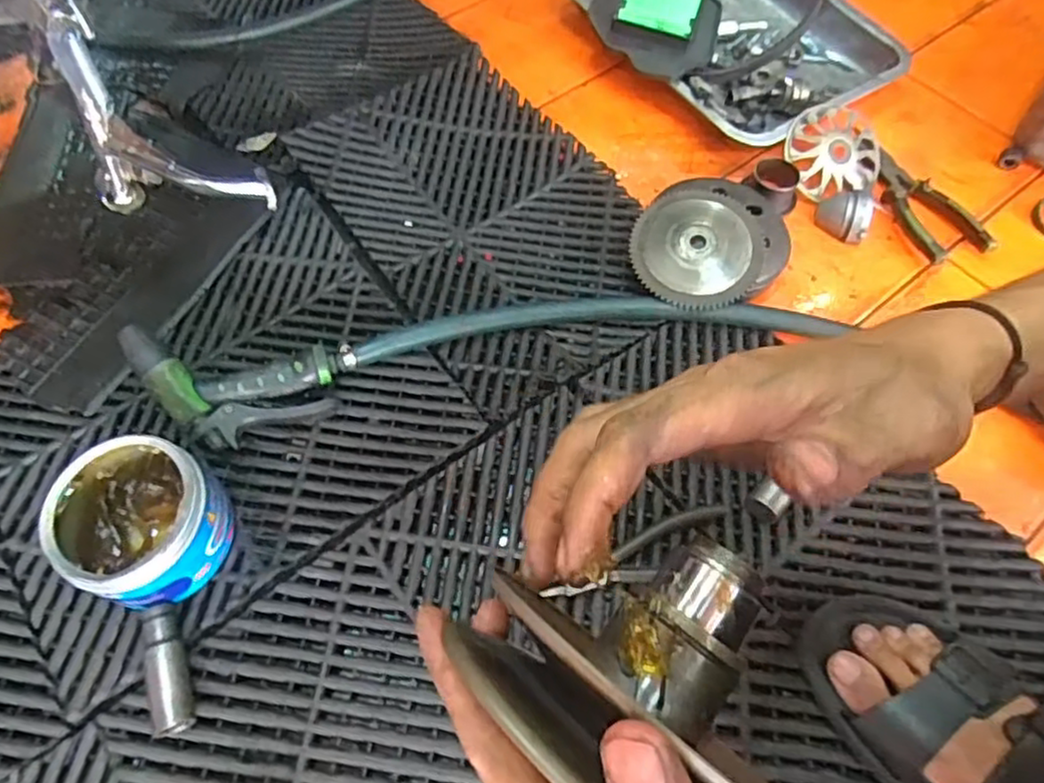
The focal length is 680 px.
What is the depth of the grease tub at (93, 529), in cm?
48.3
